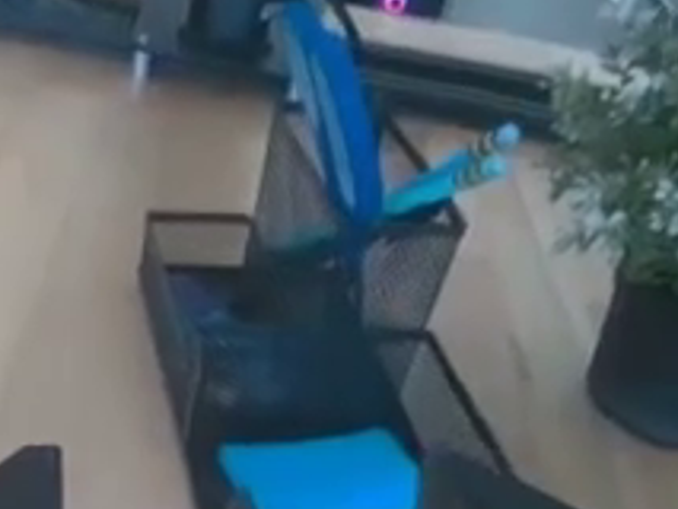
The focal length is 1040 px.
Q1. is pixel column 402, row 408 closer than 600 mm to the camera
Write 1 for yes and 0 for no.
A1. 1

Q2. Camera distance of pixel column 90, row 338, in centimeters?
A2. 46.8 cm.

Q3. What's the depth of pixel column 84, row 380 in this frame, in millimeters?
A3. 443 mm.

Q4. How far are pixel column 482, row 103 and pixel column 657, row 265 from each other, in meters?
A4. 0.342 m.

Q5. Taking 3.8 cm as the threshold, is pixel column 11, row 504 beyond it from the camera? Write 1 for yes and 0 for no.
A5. 1

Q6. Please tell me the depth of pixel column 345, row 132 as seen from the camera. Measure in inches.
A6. 15.3 in.

